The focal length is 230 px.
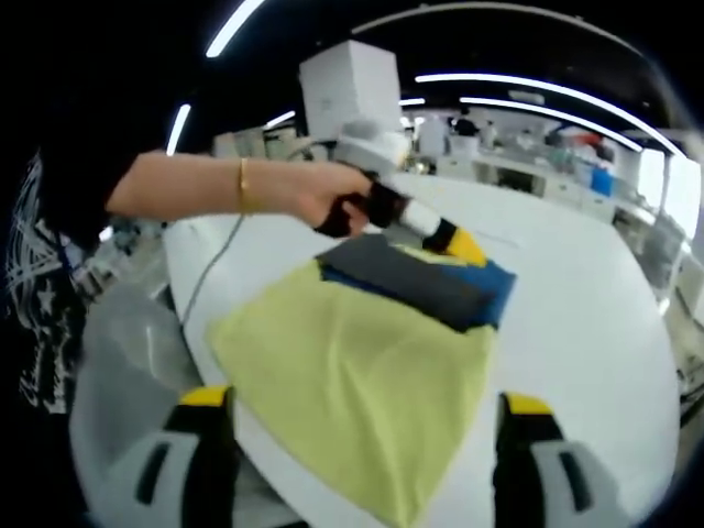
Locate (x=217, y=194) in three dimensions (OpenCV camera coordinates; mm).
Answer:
(-141, -89, 182)

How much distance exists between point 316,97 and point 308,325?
3283mm

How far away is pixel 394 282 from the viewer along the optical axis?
353 mm

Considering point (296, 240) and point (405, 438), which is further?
point (296, 240)

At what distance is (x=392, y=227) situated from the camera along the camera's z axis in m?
0.22

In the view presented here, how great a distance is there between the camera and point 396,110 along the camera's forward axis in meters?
2.59

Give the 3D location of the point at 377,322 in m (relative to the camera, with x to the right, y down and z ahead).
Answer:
(0.022, 0.049, 0.291)

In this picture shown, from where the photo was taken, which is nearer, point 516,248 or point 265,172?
point 265,172

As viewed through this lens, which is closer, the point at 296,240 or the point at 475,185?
the point at 296,240

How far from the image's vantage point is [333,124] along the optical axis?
2440 millimetres

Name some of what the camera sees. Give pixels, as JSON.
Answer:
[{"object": "white tabletop", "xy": [582, 319]}]

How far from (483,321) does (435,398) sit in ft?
0.39

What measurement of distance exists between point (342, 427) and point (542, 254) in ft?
1.63

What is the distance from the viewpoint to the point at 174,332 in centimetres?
31.7

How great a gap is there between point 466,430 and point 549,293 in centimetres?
27.5

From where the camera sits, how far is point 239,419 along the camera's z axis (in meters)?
0.19

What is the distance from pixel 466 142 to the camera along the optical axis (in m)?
1.89

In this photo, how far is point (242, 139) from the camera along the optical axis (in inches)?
176.17
